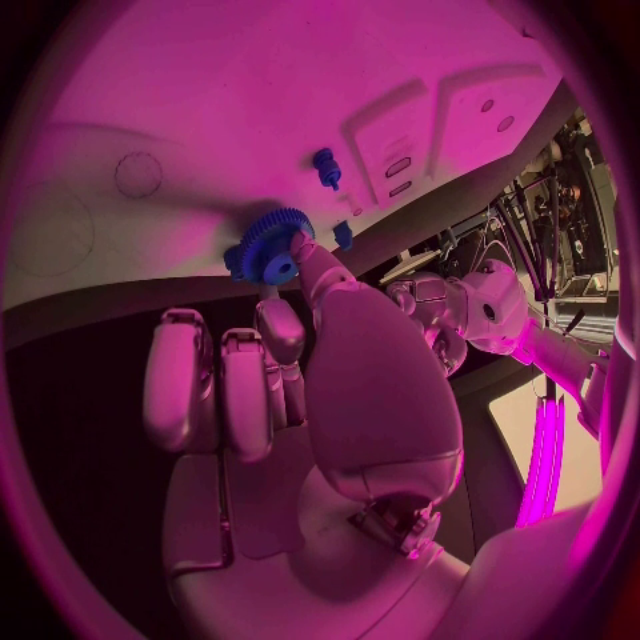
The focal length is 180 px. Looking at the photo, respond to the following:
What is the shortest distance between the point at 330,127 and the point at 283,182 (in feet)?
0.134

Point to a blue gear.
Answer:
(271, 246)

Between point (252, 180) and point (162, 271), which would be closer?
point (252, 180)

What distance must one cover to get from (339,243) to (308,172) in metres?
0.098

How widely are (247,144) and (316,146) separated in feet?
0.132

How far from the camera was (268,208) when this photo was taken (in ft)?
0.397

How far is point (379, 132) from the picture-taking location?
0.079 meters

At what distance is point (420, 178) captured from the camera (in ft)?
0.461

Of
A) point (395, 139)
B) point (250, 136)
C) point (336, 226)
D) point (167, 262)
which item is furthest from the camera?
point (336, 226)

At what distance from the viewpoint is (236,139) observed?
62 mm

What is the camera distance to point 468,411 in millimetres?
1737

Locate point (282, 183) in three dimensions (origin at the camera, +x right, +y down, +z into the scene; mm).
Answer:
(-22, -71, 103)

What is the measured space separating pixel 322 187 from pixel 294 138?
0.051 meters

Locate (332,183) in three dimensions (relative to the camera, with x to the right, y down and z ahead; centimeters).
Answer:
(1.0, -6.5, 9.6)

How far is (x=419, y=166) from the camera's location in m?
0.120

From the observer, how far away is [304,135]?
0.075 meters

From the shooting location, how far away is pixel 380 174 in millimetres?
118
